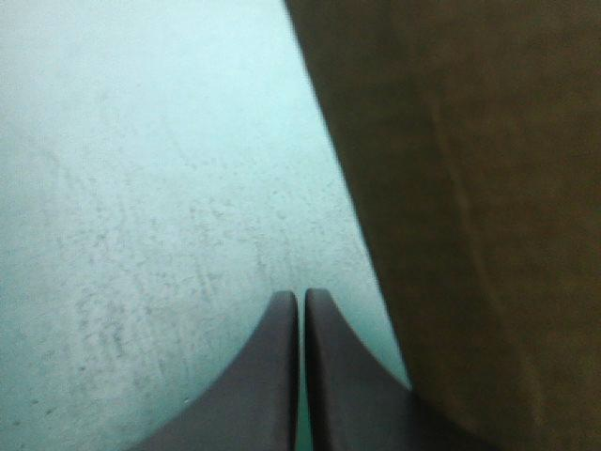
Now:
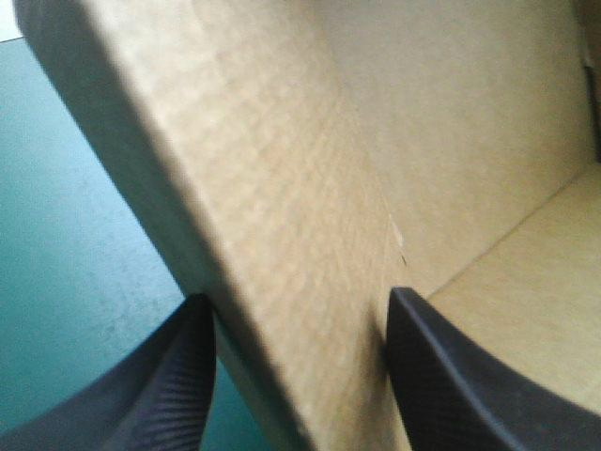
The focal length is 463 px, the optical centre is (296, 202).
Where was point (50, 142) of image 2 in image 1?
[100, 59]
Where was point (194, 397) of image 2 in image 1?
on the gripper
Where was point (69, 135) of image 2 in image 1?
[120, 59]
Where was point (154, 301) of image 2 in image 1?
[178, 224]
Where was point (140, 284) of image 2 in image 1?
[166, 205]
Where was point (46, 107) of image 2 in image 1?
[103, 30]
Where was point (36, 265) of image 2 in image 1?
[64, 161]
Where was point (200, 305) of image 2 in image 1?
on the gripper
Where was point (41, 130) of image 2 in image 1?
[94, 47]
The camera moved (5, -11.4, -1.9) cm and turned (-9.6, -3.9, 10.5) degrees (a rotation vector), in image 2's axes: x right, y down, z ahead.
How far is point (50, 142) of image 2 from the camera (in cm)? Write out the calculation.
In image 1: (100, 59)
Lens distortion: small
Without the rotation = (100, 59) rotated by (9.6, 3.9, -10.5) degrees = (95, 12)
Shift in y = 12 - 142 = -130 px
Pixels from centre = 12 - 202 = -190 px
Depth = (focal length × move down - pixels from centre × move ahead) / shift = (463 × (-11.4) - (-190) × (-1.9)) / (-130) = (-5278.2 - 361) / (-130) = -5639.2 / (-130) = 43.4 cm
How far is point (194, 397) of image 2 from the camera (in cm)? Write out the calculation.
In image 1: it moves with the camera, so can't triangulate
Depth by eye ≈ 9.8 cm
